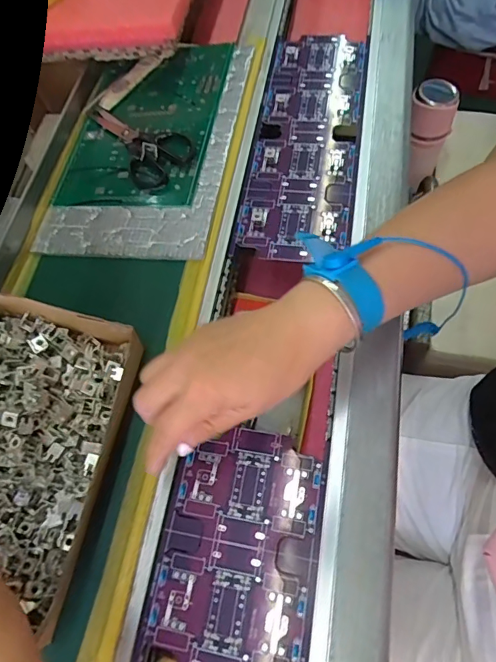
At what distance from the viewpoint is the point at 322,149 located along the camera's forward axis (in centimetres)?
47.1

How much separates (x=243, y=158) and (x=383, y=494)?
344 millimetres

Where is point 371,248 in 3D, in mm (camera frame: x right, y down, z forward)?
(79, -53, 291)

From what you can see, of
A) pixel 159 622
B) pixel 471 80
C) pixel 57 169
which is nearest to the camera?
pixel 159 622

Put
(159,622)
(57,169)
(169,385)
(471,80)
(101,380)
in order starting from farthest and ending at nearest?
(471,80)
(57,169)
(101,380)
(159,622)
(169,385)

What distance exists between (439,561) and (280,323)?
0.383m

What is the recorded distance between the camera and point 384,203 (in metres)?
0.415

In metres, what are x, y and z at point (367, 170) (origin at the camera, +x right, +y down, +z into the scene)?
(0.115, -0.154, 0.436)

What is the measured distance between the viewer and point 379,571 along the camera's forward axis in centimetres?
29.2

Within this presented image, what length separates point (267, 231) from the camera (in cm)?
43.6

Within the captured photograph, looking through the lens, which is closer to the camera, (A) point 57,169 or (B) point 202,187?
(B) point 202,187

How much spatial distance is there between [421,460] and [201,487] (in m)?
0.248

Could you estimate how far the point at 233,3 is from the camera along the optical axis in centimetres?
70.9

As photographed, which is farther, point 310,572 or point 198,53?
point 198,53

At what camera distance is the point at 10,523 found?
30.5 centimetres

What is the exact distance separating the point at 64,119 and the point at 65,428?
0.379m

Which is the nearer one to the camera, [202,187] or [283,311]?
[283,311]

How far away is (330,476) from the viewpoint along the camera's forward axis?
332 mm

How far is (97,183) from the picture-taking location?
472 mm

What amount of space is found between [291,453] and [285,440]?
0.42 inches

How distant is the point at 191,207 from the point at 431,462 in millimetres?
351

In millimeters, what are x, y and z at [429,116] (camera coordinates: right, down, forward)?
(237, -281, 593)

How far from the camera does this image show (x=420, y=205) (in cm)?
34.1
